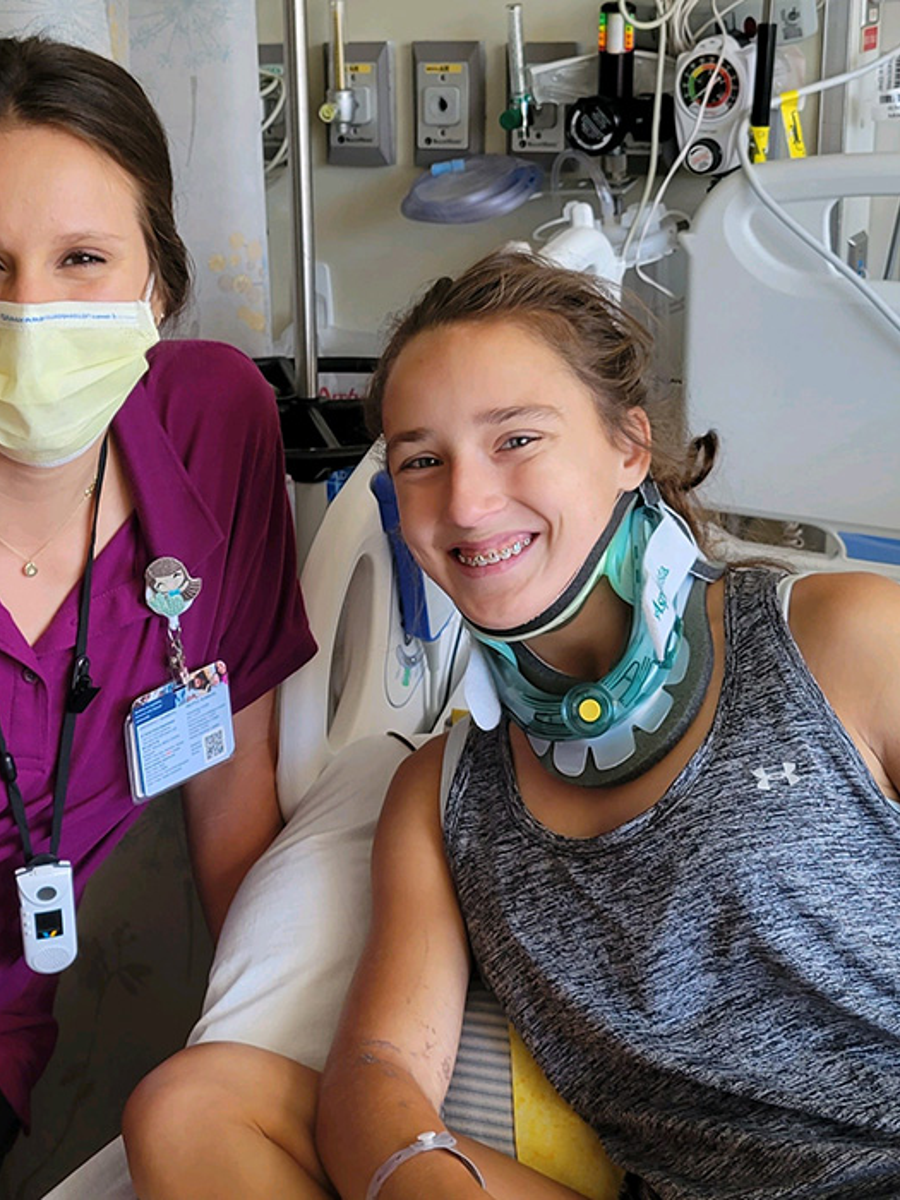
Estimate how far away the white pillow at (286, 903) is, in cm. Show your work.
Opposite edges: (368, 737), (263, 1050)
Real size ≈ 29.9 cm
Size in the image = √((368 - 263)² + (1050 - 737)²) = 330 px
Focal length ≈ 1550 px
Depth = focal length · real size / size in the image = 1550 · 29.9 / 330 = 140.4 cm
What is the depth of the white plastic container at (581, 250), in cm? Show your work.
Opposite edges: (542, 245), (621, 283)
Real size ≈ 11.0 cm
Size in the image = √((621 - 542)² + (283 - 245)²) = 88 px
Depth = focal length · real size / size in the image = 1550 · 11.0 / 88 = 193.8 cm
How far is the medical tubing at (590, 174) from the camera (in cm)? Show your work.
Opposite edges: (548, 171), (618, 214)
Real size ≈ 14.5 cm
Size in the image = √((618 - 548)² + (214 - 171)²) = 82 px
Depth = focal length · real size / size in the image = 1550 · 14.5 / 82 = 274.1 cm
